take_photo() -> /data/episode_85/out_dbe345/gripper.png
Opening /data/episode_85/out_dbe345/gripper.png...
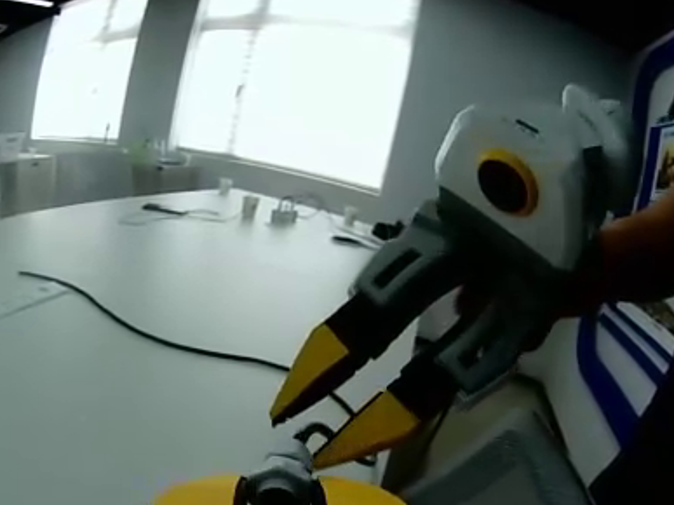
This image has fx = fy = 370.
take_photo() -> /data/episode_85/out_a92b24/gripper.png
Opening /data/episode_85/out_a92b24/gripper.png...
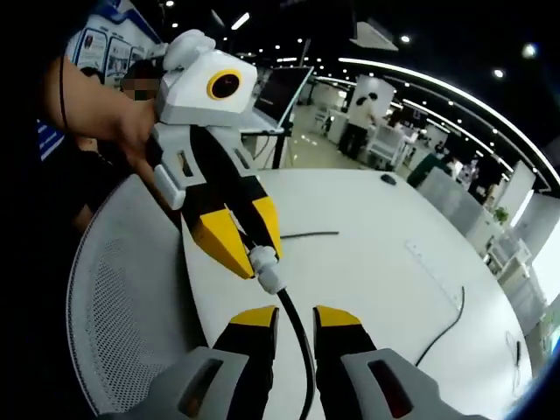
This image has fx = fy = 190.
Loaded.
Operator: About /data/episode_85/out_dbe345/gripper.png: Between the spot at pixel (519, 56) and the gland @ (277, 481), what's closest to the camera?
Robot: gland @ (277, 481)
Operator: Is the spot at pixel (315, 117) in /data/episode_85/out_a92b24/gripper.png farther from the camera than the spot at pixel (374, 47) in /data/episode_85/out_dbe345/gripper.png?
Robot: Yes.
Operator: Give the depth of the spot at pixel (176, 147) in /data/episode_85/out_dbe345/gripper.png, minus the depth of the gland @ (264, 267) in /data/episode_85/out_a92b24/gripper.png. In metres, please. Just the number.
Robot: 2.85
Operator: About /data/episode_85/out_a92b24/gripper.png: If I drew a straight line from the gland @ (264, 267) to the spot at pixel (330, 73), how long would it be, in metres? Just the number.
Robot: 6.47
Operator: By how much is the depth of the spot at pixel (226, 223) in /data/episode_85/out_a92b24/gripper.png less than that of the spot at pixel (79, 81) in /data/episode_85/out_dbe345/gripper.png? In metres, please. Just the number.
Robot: 3.05
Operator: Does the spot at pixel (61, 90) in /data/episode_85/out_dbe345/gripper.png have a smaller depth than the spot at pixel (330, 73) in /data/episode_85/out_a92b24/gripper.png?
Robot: Yes.
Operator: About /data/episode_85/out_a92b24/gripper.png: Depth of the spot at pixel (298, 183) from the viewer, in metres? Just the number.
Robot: 0.61
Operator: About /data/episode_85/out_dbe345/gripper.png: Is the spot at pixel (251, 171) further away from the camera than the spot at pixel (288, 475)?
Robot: Yes.
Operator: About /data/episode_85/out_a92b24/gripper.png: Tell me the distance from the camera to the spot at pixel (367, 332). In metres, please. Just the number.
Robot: 0.27
